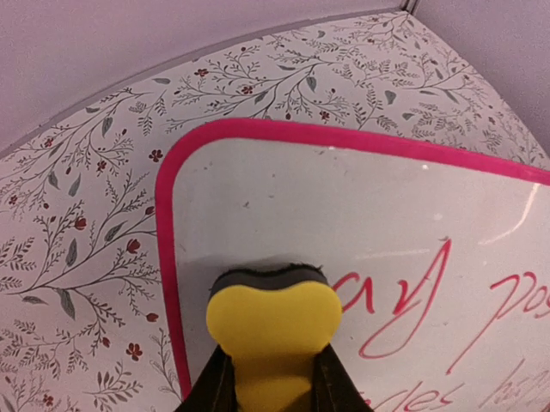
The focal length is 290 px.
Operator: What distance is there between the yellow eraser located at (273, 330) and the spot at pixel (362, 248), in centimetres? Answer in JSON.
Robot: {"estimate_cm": 3.7}
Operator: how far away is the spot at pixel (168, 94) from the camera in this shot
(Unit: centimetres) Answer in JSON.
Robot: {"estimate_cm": 35.7}
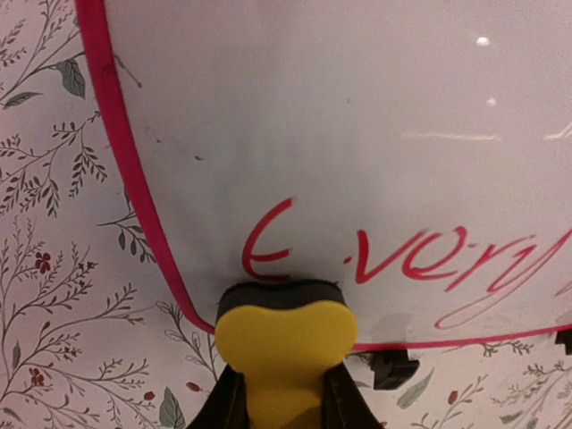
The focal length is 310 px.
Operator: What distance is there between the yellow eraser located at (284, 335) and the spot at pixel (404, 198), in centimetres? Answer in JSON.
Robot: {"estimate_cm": 4.5}
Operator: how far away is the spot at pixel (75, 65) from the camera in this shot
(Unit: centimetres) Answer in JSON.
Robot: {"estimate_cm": 14.4}
